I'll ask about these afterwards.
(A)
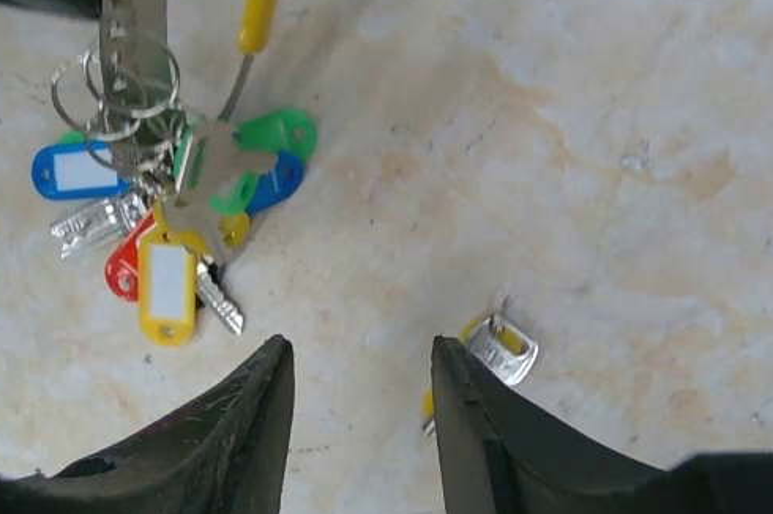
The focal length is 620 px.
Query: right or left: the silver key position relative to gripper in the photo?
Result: Left.
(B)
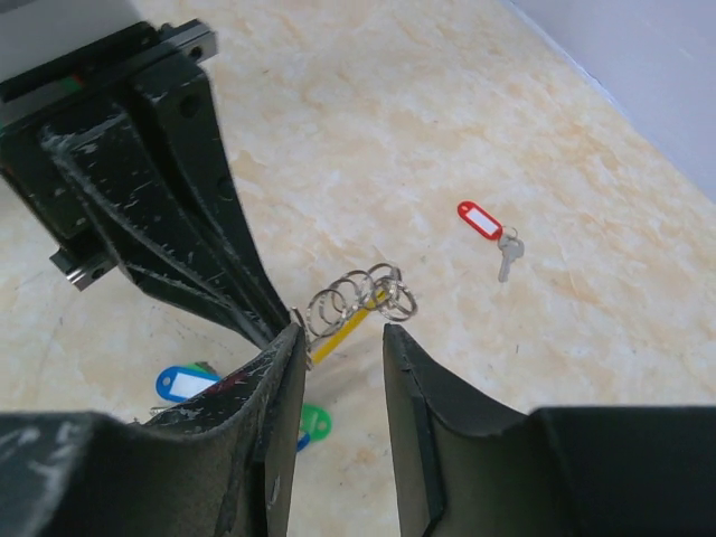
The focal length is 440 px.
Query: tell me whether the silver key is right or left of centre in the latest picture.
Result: Right.
